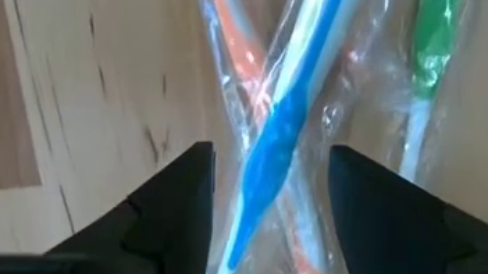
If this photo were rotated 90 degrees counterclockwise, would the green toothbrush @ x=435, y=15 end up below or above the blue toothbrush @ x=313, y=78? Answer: above
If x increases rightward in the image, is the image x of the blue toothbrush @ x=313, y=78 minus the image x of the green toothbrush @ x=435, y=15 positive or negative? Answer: negative
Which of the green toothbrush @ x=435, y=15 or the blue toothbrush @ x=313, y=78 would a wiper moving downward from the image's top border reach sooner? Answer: the green toothbrush
